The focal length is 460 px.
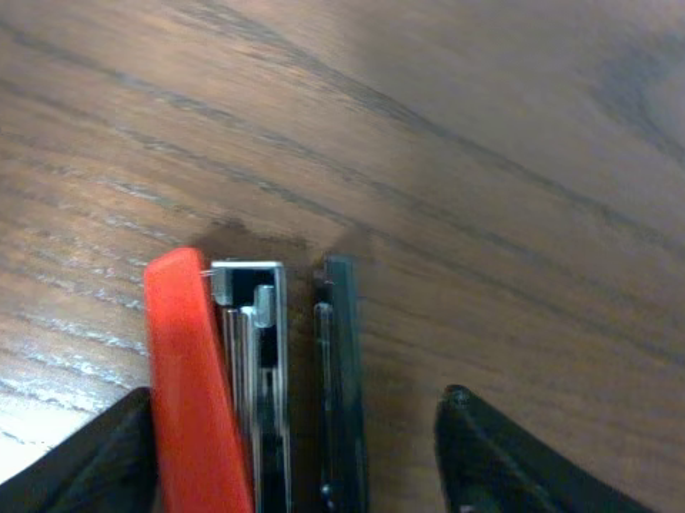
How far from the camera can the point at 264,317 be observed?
0.09 meters

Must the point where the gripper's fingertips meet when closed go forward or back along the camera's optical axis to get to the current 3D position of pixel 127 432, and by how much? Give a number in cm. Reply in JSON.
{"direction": "back", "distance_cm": 1.9}

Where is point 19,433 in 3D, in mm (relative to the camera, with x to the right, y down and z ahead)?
(-67, 37, 89)

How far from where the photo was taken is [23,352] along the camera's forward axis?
9.1cm

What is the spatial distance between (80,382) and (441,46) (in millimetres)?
119

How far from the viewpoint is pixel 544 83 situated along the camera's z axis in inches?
5.02

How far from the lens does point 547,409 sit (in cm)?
11.7

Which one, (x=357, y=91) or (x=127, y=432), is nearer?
(x=127, y=432)

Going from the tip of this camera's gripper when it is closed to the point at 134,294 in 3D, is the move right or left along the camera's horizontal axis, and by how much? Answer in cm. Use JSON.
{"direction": "left", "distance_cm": 3.6}

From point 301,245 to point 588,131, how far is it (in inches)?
3.26

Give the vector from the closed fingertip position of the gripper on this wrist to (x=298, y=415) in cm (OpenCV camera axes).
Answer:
(0.0, 0.1, 0.8)

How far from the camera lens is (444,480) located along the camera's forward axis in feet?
0.30

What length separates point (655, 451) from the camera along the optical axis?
121mm

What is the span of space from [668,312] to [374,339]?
78 millimetres

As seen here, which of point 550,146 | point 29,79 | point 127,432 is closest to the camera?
point 127,432

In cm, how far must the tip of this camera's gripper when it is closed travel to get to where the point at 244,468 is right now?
1.5

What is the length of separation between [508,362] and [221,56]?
3.98 inches

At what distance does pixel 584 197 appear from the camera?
0.13m

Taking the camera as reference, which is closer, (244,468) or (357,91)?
(244,468)

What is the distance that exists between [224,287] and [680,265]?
11.8cm

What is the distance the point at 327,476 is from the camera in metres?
0.10

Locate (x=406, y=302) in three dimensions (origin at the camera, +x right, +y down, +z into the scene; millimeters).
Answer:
(15, 11, 112)

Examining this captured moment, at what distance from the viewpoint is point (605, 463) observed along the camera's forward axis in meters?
0.12

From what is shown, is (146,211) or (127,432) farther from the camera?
(146,211)

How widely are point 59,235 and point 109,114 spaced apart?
30 millimetres

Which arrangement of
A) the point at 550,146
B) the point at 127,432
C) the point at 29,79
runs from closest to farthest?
the point at 127,432 → the point at 29,79 → the point at 550,146

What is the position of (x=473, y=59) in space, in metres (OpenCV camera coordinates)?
(0.034, -0.051, 0.124)
